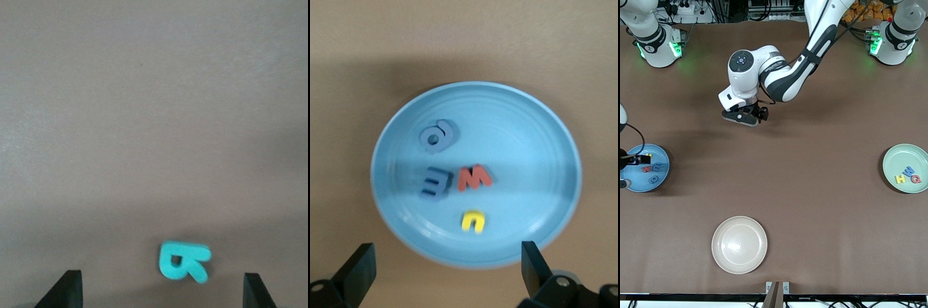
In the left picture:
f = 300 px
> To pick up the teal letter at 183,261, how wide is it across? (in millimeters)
30 mm.
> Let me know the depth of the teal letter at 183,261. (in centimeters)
20.2 cm.
